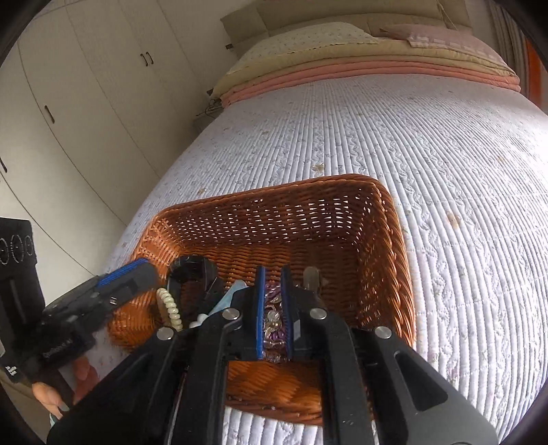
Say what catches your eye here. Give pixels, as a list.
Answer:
- clear bead chain [273, 318]

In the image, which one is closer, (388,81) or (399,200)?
(399,200)

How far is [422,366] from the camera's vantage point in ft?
0.147

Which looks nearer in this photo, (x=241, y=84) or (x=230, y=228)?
(x=230, y=228)

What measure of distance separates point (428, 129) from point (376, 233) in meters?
0.327

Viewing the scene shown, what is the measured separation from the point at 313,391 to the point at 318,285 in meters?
0.086

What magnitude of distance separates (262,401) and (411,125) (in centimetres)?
46.8

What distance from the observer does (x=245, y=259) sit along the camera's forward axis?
0.751 feet

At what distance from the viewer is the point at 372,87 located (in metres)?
0.534

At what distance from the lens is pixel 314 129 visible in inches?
16.29

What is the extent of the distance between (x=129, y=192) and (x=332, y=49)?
1287 millimetres

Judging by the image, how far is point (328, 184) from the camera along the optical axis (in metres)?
0.184

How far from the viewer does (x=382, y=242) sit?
5.30 inches

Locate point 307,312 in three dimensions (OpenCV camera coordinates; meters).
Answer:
(0.014, 0.037, 0.081)

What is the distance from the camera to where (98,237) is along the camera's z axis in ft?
2.693

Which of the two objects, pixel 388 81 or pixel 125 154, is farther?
pixel 125 154

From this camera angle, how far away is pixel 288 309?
84 mm

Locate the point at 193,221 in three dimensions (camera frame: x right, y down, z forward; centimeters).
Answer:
(-10.0, -0.1, 25.4)
